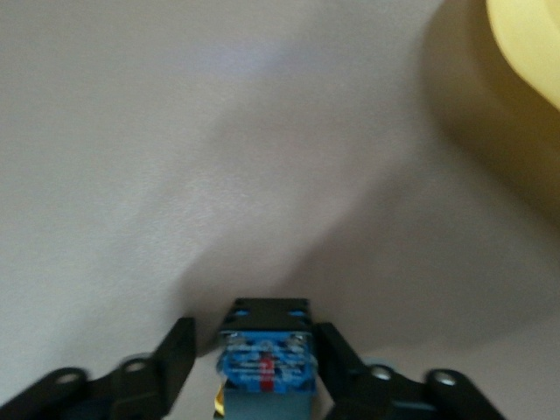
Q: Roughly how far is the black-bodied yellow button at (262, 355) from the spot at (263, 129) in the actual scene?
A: 8.5 centimeters
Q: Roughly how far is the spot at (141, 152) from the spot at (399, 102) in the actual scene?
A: 10.5 centimeters
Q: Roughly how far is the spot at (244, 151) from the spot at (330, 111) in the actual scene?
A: 3.7 centimeters
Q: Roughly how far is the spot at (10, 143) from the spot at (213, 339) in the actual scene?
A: 12.3 centimeters
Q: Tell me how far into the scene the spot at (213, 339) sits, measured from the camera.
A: 15.1 centimeters
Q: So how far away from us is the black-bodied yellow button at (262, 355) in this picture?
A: 11.9 centimeters
